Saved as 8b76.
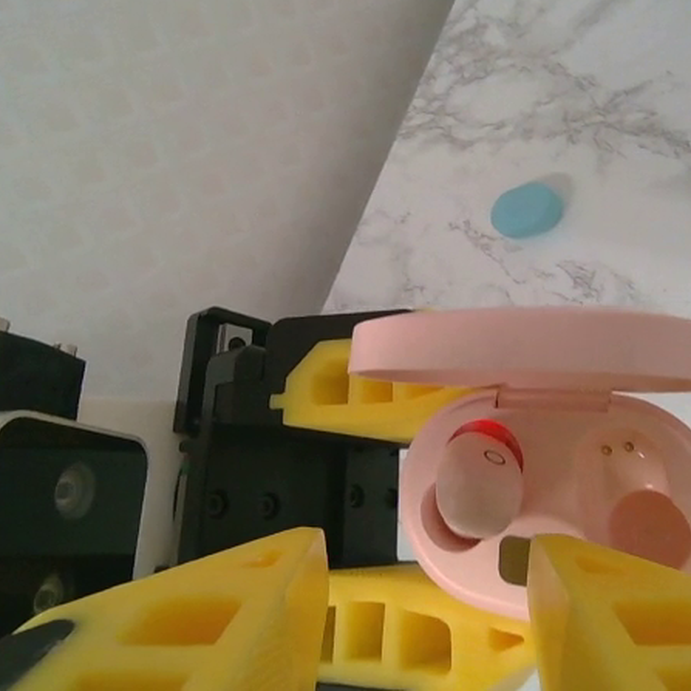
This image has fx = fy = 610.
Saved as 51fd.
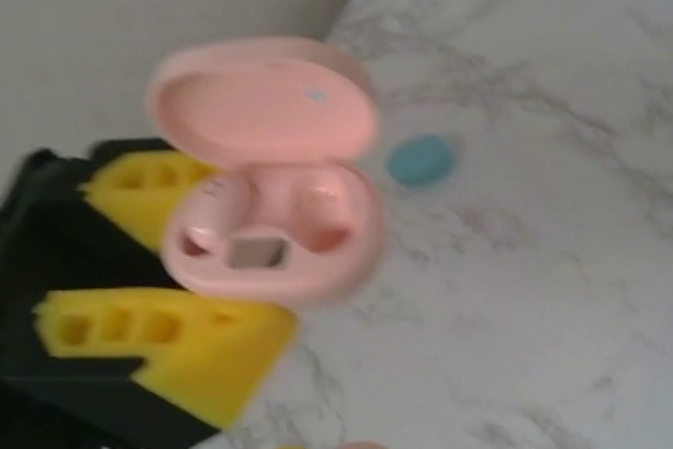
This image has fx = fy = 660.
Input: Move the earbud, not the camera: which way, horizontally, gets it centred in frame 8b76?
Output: left
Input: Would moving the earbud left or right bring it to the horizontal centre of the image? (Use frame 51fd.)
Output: right
